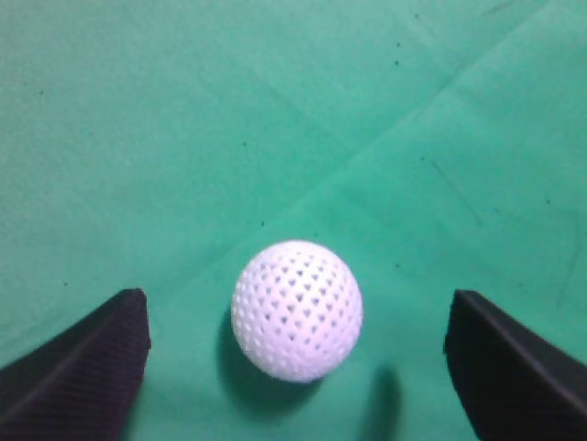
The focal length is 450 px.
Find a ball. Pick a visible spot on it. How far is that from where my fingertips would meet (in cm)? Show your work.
Where the fingertips would meet: pixel (302, 323), depth ≈ 12.0 cm
Ball: pixel (296, 310), depth ≈ 12.5 cm
Ahead = object depth - fingertip depth = 12.5 - 12.0 = 0.5 cm
Right of the fingertips ≈ -0.2 cm
Down from the fingertips ≈ -0.3 cm
Straight-line distance = sqrt(ahead^2 + right^2 + down^2) = sqrt(0.5^2 + (-0.2)^2 + (-0.3)^2) = 0.6 cm
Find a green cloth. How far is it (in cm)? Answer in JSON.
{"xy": [182, 135], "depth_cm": 16.0}
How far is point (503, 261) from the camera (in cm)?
17.1
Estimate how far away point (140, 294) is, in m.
0.11
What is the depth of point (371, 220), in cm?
16.7
